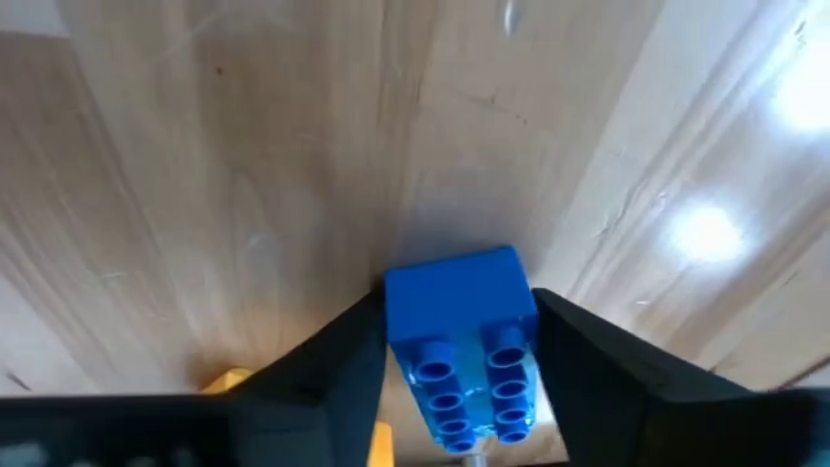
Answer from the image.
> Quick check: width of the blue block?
1.2 inches
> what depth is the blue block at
3.4 inches
